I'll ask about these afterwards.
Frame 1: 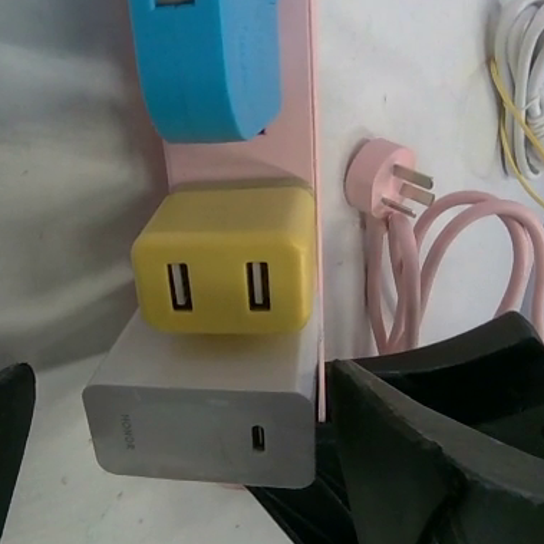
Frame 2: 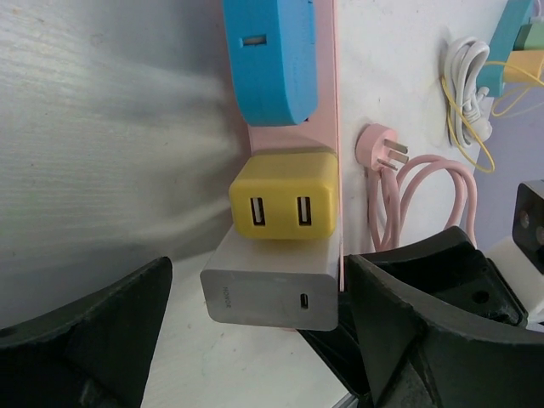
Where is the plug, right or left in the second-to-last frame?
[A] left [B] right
B

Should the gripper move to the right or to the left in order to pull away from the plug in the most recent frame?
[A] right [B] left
B

